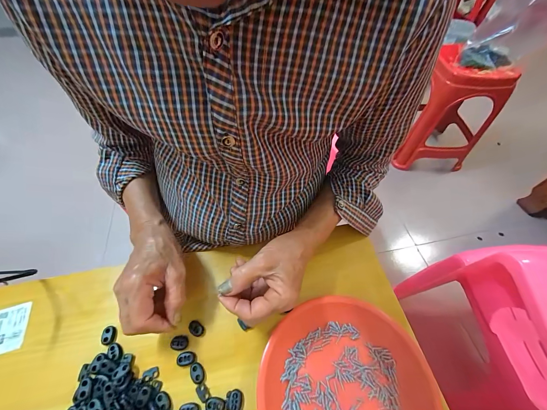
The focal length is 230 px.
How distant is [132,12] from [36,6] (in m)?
0.071

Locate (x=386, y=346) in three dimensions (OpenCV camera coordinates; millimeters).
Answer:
(142, 178, 293)

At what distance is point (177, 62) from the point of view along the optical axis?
187 millimetres

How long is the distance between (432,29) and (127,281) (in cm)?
37.2

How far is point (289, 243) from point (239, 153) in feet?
0.393

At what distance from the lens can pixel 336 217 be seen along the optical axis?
326 millimetres

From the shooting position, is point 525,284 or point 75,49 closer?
point 75,49

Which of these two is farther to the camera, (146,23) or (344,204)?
(344,204)

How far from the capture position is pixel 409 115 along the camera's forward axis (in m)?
0.278

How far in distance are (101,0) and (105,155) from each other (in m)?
0.238

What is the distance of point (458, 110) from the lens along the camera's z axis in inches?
42.04

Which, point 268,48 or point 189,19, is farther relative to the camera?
point 268,48

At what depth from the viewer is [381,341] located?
0.974 feet

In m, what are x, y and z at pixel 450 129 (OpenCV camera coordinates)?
(0.866, -0.368, 1.138)

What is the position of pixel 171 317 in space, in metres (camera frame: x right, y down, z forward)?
(-0.122, 0.134, 0.277)

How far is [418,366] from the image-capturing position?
10.52 inches

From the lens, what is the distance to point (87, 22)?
174 mm

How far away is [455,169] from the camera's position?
107.3cm

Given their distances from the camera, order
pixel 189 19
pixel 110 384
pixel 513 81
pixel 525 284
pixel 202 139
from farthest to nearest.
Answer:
pixel 513 81 → pixel 525 284 → pixel 110 384 → pixel 202 139 → pixel 189 19

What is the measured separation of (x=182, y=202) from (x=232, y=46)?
0.220 metres

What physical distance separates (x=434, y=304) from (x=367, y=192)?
2.640ft

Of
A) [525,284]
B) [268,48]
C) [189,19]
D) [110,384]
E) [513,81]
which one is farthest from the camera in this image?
[513,81]

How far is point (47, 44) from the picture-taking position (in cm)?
18.0
